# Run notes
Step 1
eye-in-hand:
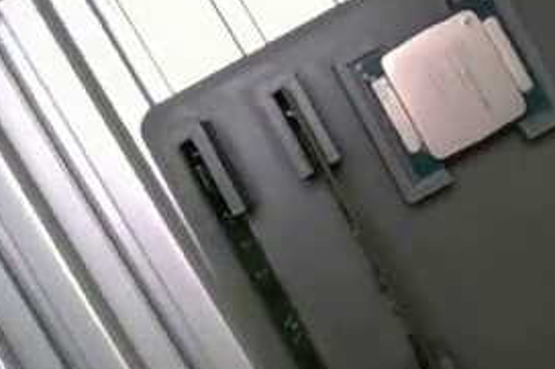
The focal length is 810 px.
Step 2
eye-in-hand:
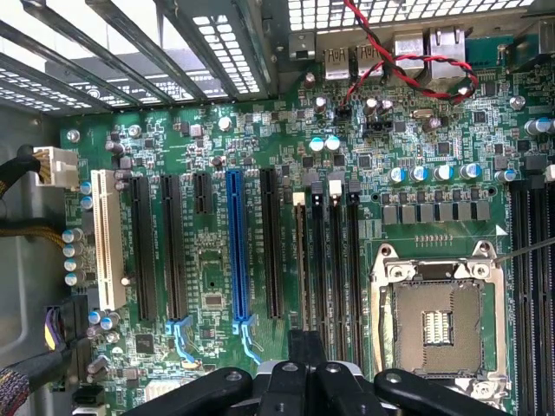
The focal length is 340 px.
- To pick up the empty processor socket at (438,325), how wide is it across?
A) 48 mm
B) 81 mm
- A
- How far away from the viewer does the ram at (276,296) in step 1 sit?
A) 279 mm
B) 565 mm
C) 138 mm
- A
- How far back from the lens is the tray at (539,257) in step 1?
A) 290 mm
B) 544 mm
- A
